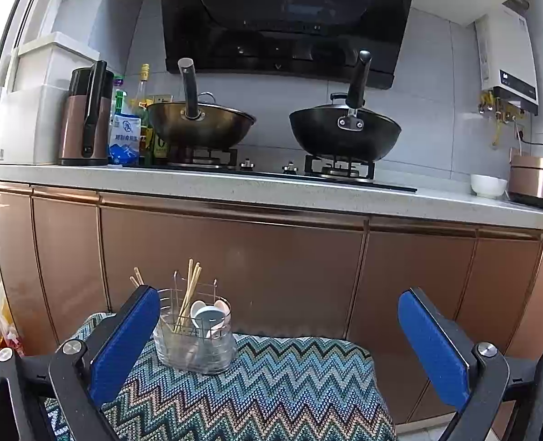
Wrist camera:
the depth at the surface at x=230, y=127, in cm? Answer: roughly 72.2 cm
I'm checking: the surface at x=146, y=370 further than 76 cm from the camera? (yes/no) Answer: no
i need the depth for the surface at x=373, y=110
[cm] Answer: roughly 102.2 cm
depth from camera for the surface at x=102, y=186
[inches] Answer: roughly 20.6 in
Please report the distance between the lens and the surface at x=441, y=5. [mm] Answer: roughly 798 mm
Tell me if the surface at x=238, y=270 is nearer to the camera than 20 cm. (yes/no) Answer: no
